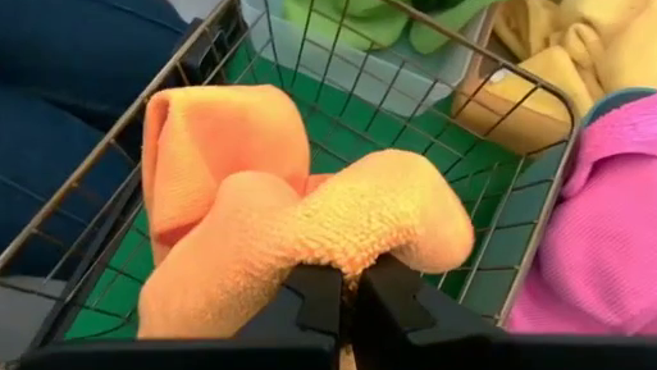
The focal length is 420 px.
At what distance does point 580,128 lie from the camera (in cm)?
25.2

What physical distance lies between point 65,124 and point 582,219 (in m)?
0.51

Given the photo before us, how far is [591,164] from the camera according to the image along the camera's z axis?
23.6 centimetres

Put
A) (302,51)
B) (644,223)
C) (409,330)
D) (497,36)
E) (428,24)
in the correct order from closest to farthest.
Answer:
(409,330)
(644,223)
(428,24)
(302,51)
(497,36)

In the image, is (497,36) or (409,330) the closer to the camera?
(409,330)

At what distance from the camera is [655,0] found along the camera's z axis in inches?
13.83

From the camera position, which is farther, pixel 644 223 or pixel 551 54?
pixel 551 54

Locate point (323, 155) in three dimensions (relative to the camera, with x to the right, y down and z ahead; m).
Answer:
(-0.005, -0.025, 0.358)

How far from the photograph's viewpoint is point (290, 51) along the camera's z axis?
1.129 feet

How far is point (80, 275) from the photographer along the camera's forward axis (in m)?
0.29

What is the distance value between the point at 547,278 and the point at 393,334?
226 millimetres

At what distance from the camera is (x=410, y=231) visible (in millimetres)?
98

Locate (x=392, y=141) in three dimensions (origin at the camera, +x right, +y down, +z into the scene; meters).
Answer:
(0.055, -0.038, 0.369)

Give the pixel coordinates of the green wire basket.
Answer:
[270,46]

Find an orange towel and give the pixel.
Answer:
(310, 214)

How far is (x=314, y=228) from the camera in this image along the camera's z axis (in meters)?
0.09

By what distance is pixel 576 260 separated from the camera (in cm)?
24.1

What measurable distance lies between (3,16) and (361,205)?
0.53 m

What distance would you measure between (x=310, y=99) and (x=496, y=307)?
0.23 meters
